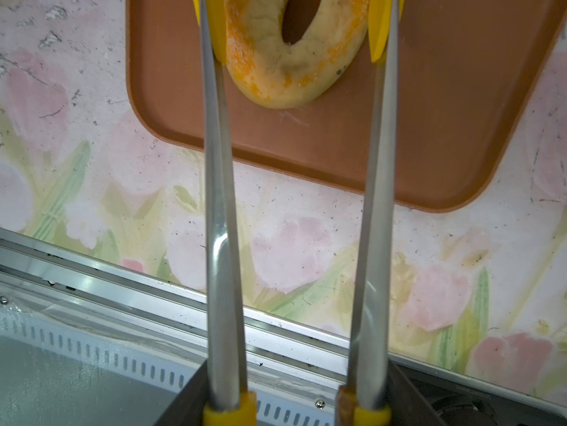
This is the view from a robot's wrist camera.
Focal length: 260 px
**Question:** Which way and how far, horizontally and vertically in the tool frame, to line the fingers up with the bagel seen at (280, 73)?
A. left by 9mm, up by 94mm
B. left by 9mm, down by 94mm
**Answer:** A

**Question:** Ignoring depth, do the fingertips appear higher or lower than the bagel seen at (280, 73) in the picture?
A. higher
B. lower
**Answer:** B

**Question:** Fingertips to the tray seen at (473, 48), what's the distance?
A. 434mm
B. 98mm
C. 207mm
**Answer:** C

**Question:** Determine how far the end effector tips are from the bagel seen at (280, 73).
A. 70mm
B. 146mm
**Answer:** B

